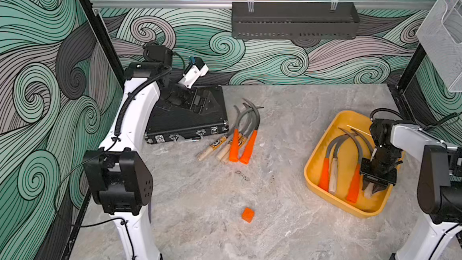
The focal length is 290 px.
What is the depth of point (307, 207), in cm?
90.2
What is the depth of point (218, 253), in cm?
81.8
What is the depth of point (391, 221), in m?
0.87
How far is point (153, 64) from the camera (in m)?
0.65
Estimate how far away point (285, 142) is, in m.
1.06
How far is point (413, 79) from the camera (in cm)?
120.1
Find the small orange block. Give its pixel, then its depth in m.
(247, 215), 0.860 m
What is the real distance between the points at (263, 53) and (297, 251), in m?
0.72
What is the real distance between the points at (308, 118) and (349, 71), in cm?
29.4
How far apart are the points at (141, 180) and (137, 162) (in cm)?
4.1
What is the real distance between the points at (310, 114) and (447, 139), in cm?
47.1
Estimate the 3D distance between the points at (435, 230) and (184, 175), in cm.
71.1
